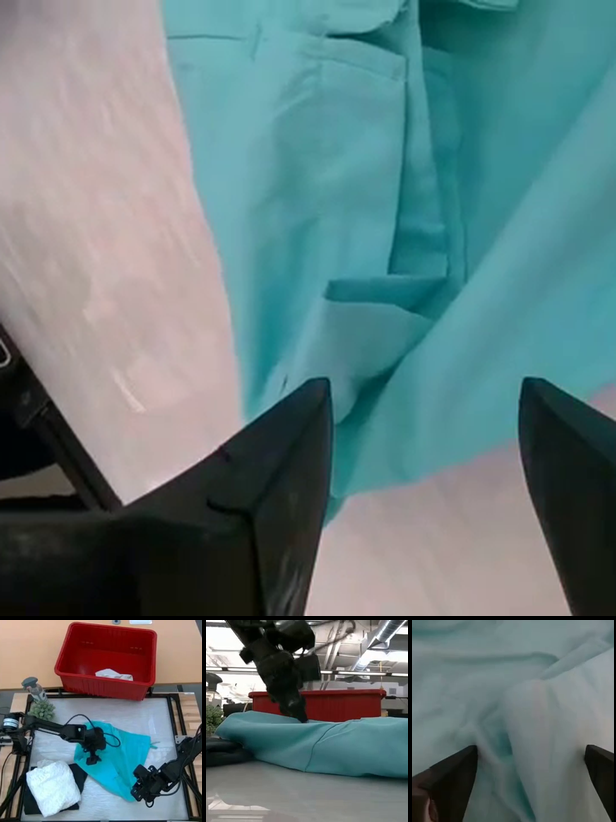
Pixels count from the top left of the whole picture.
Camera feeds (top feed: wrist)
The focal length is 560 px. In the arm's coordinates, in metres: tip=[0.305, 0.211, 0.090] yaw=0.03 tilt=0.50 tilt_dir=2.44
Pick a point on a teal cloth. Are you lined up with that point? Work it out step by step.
Teal cloth: at (540, 225)
Where the gripper would land: (480, 368)
Gap right in the picture ≈ 0.016 m
Gap up in the picture ≈ 0.041 m
Picture right, in the arm's axes = (cos(yaw), sin(yaw)) = (cos(0.03), sin(0.03)) = (1.000, 0.030)
Picture up, in the arm's axes = (-sin(yaw), cos(yaw)) = (-0.030, 1.000)
Move = gap right × picture right + gap up × picture up = 0.016 × (1.000, 0.030) + 0.041 × (-0.030, 1.000) = (0.015, 0.041) m
Target = tip + move = (0.305, 0.211) + (0.015, 0.041) = (0.320, 0.252) m
Distance to move = √(0.015² + 0.041²) = 0.044 m
Lined up (within 0.02 m)? 0.044 ≥ 0.02, so no
